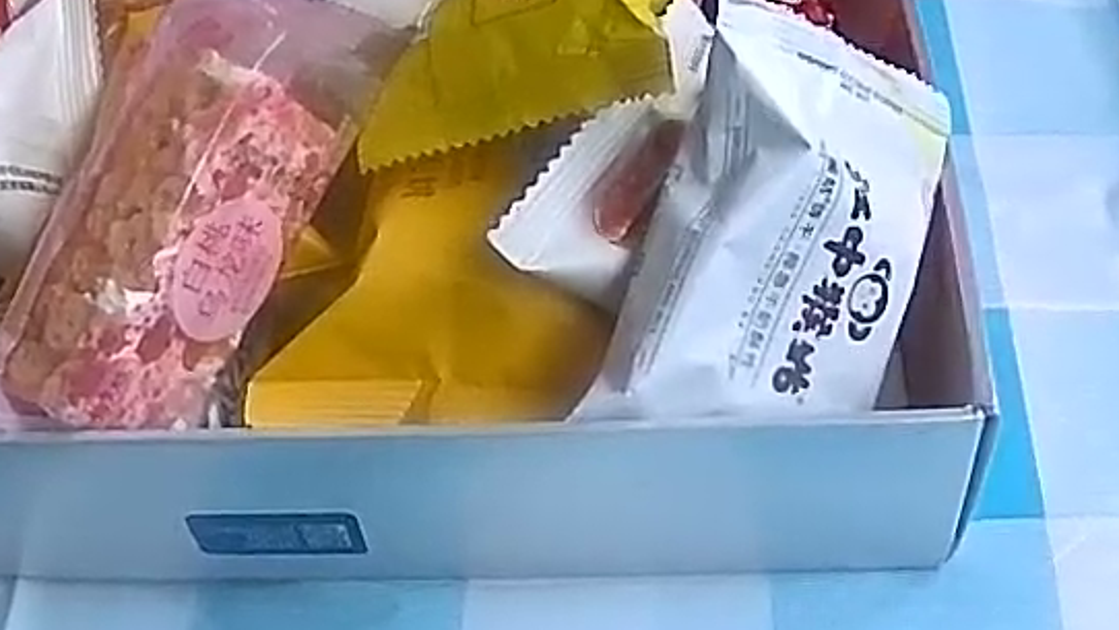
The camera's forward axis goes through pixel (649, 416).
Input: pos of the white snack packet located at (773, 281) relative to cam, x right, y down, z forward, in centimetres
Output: (2.8, -1.8, 25.8)
